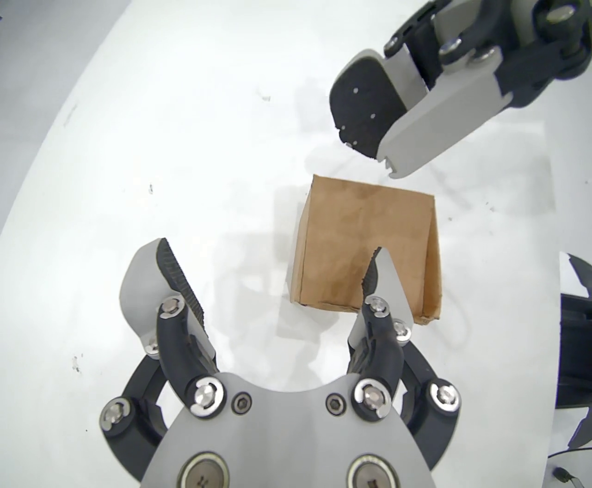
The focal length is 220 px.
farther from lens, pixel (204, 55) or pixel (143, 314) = pixel (204, 55)
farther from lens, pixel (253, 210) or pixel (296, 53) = pixel (296, 53)
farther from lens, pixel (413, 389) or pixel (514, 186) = pixel (514, 186)
